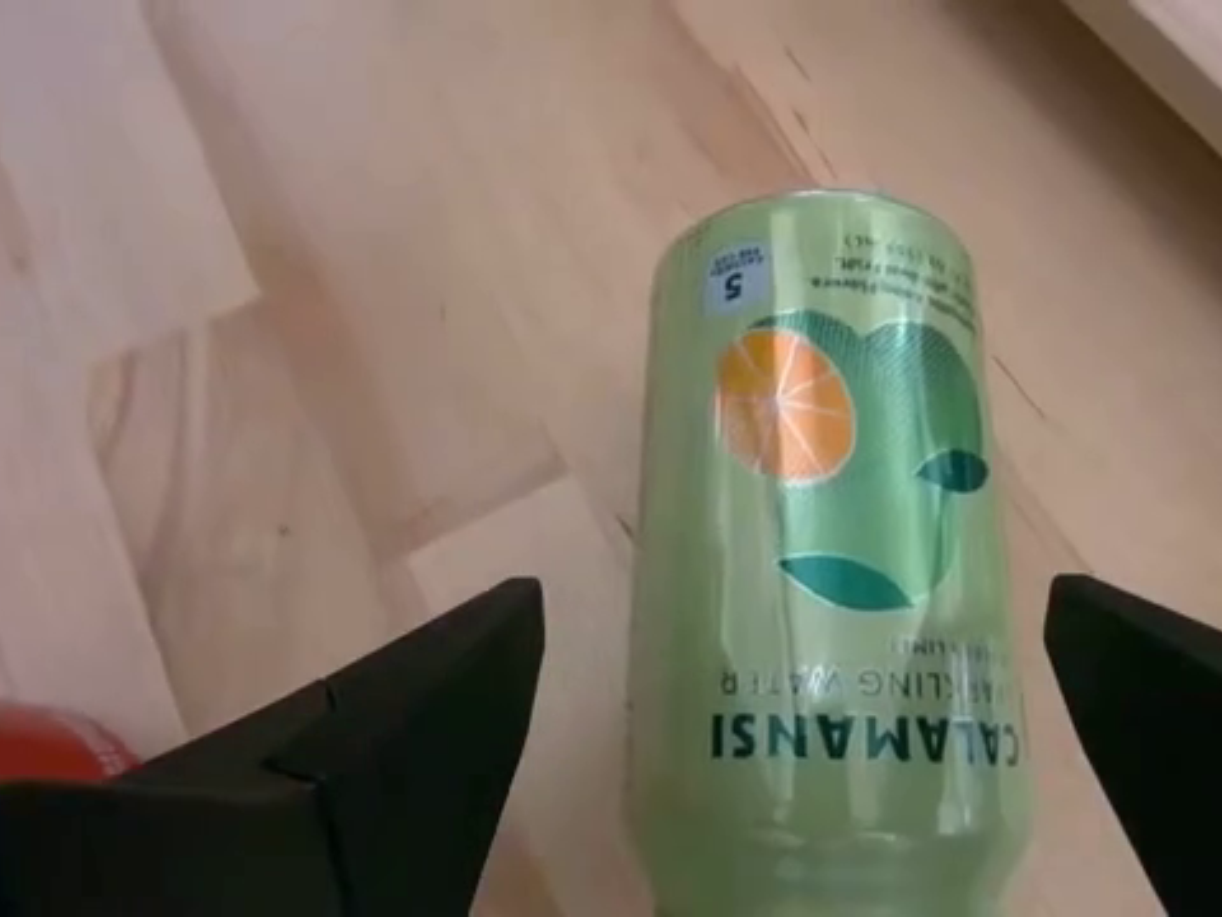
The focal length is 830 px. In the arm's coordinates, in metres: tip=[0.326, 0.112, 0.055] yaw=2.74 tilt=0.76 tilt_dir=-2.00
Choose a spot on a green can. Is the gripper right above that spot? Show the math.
Green can: pixel (849, 510)
Going straight down, the gripper lands at: (807, 604)
Error right in the picture ≈ 0.006 m
Error up in the picture ≈ 0.012 m
Picture right, in the arm's axes = (cos(yaw), sin(yaw)) = (cos(2.74), sin(2.74)) = (-0.920, 0.391)
Picture up, in the arm's axes = (-sin(yaw), cos(yaw)) = (-0.391, -0.920)
Move = error right · picture right + error up · picture up = 0.006 · (-0.920, 0.391) + 0.012 · (-0.391, -0.920) = (-0.010, -0.009) m
New position = tip + move = (0.326, 0.112) + (-0.010, -0.009) = (0.316, 0.103) m
Length of the move = √((-0.010)² + (-0.009)²) = 0.013 m
Lined up (within 0.02 m)? 0.013 < 0.02, so yes
